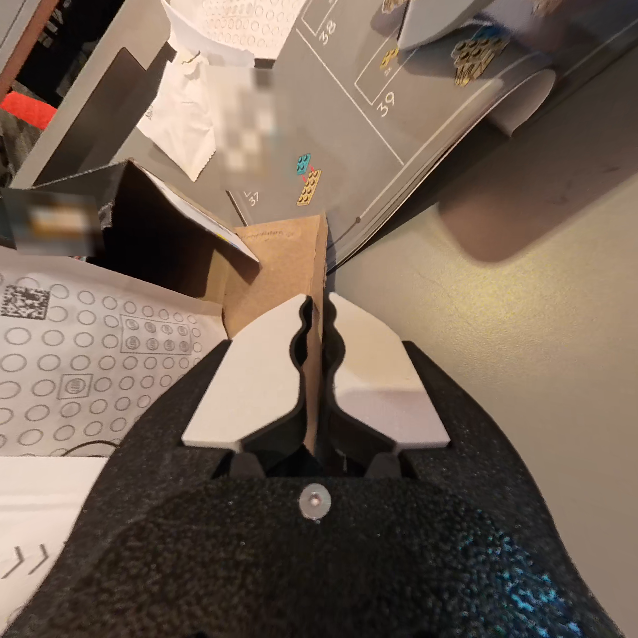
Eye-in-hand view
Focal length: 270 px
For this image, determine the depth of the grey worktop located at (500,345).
It's 4.8 inches away.
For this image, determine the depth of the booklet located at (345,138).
It's 5.8 inches away.
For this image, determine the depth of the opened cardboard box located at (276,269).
It's 6.8 inches away.
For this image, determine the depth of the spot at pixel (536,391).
It's 4.5 inches away.
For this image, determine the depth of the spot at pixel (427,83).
It's 4.6 inches away.
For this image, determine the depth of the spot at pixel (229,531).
It's 1.8 inches away.
